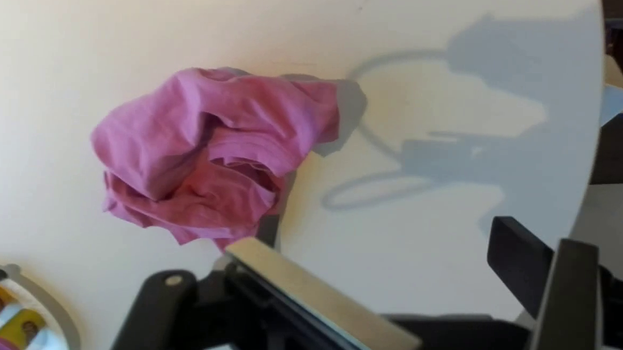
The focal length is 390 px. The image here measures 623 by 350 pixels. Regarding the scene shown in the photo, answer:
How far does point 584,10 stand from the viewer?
29.9cm

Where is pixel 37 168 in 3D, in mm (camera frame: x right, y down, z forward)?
(-290, -7, 418)

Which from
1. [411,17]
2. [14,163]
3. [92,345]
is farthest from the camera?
[92,345]

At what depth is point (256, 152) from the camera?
1.012 feet

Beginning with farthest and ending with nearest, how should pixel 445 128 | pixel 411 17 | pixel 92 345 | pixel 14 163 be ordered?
pixel 92 345
pixel 14 163
pixel 445 128
pixel 411 17

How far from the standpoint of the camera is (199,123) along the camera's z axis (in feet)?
1.00

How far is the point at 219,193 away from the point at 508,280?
0.954 ft

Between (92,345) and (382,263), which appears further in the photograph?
(92,345)

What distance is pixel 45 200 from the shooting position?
1.440 feet

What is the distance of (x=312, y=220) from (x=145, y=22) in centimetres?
24.6

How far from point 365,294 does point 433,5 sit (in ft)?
1.06

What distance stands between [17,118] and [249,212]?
24.6 cm

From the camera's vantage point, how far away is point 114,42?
344 millimetres

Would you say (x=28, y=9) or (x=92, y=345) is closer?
(x=28, y=9)

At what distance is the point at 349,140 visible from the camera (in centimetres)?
37.2

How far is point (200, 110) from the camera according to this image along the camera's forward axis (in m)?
0.29

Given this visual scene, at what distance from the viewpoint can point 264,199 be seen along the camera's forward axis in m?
0.39

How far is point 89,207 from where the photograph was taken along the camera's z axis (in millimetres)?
439

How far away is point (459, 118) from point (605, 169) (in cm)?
130.1

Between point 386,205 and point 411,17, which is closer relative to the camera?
point 411,17

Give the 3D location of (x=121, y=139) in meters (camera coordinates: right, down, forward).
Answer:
(-0.168, -0.031, 0.348)

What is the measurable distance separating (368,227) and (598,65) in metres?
0.25

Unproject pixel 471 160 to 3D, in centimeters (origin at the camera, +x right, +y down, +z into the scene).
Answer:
(15.1, -1.4, 37.0)
